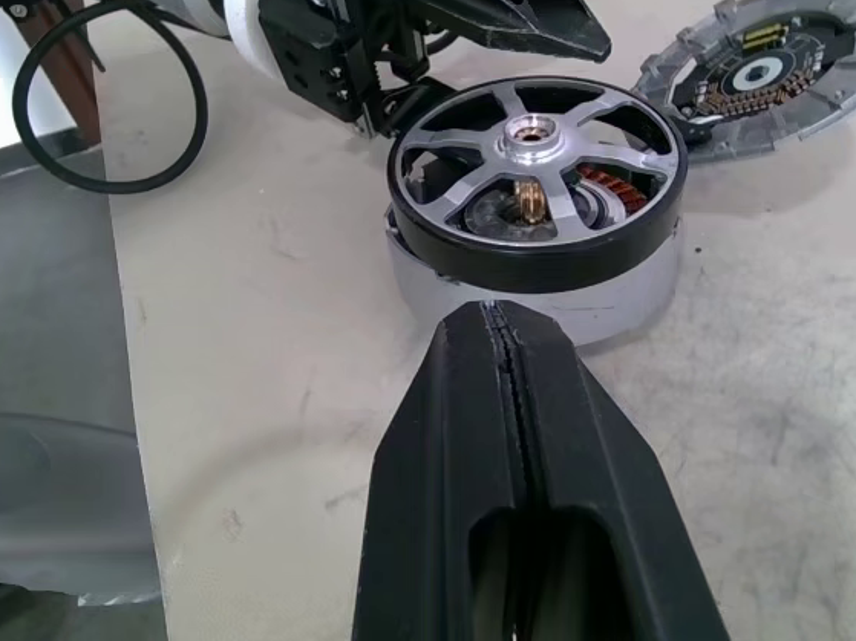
To tow the grey motor housing closer to the centre of the photo, which side of it should the rope be tied to, right or left? Answer in JSON.
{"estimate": "left"}
If the items were listed from top to bottom as they appear in the image, would the grey motor housing come after the spoked rotor? Answer in JSON.
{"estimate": "yes"}
